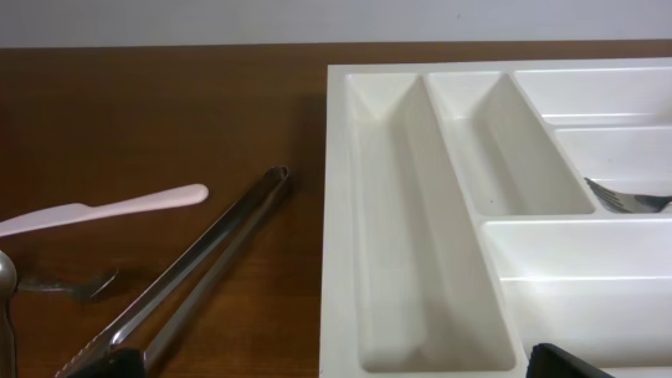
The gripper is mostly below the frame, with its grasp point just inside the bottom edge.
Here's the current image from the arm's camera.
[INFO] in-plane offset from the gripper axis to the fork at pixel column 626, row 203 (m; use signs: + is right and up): [0.23, -0.05]
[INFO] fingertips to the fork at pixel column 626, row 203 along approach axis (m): 0.23
